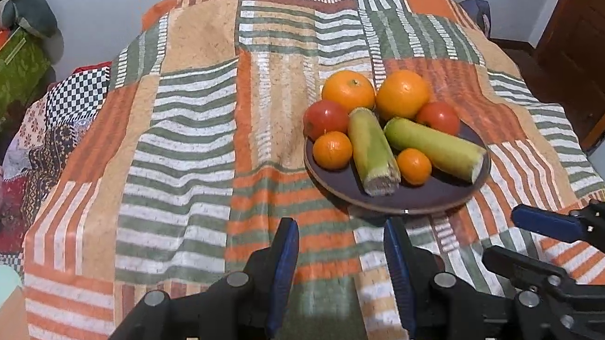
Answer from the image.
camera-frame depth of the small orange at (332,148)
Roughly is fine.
26 cm

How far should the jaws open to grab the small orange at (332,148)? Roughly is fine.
4 cm

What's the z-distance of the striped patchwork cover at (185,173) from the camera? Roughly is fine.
27 cm

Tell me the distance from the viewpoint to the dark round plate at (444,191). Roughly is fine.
25 cm

